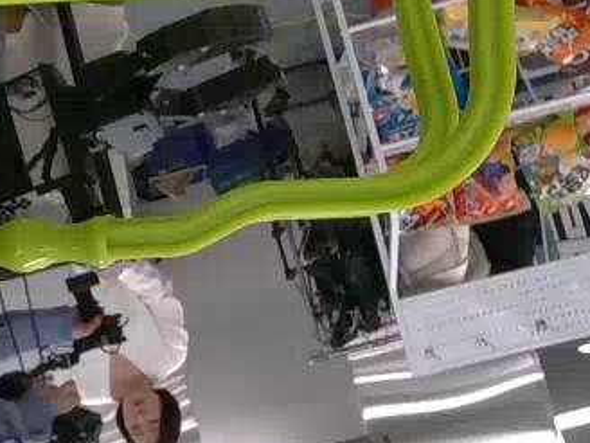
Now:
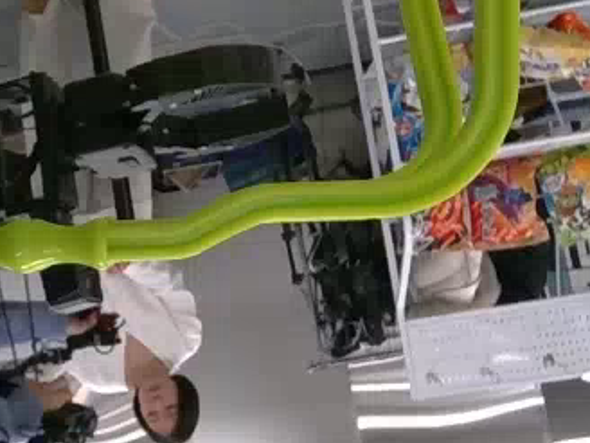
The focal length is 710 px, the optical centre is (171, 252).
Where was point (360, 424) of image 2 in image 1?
[366, 414]
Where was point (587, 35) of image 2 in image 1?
[548, 7]
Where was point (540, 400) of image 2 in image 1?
[540, 376]
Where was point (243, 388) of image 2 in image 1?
[246, 386]
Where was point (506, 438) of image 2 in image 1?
[510, 415]
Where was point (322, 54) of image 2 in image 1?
[296, 51]
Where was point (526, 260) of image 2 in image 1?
[511, 233]
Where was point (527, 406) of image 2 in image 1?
[528, 382]
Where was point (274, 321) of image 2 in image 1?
[271, 318]
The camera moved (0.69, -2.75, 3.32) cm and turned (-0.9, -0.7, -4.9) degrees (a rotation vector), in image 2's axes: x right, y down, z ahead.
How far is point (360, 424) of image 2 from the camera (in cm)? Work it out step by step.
Match in image 1: (366, 414)
Lens distortion: small
Corrected for the turn = (366, 414) rotated by (0.9, 0.7, 4.9) degrees = (361, 419)
Shift in y = 419 - 424 = -5 px, too small to triangulate
Depth ≈ 378.7 cm
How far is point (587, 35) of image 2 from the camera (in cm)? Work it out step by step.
Match in image 1: (548, 7)
Lens distortion: small
Corrected for the turn = (548, 7) rotated by (0.9, 0.7, 4.9) degrees = (582, 27)
Shift in y = 27 - 35 = -8 px, too small to triangulate
Depth ≈ 150.5 cm
